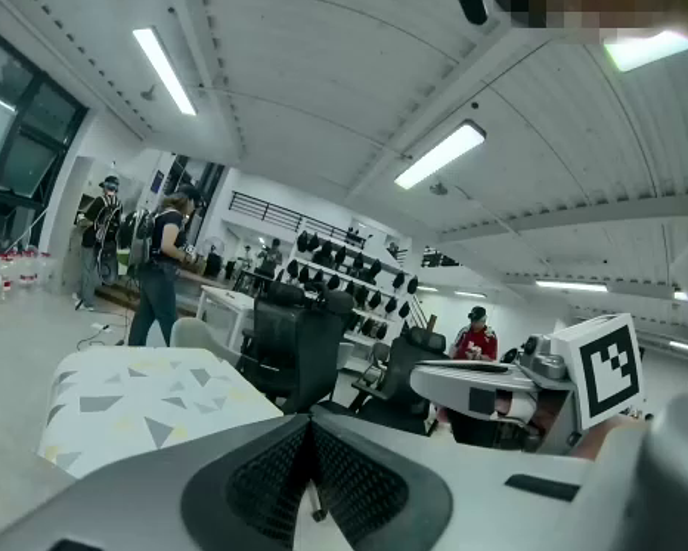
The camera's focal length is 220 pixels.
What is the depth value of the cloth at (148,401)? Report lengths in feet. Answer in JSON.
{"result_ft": 1.3}

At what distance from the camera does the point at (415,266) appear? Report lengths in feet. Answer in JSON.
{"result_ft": 13.5}

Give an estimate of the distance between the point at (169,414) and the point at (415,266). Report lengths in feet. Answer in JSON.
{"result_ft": 13.6}

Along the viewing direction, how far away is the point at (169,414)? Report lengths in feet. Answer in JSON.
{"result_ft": 1.3}

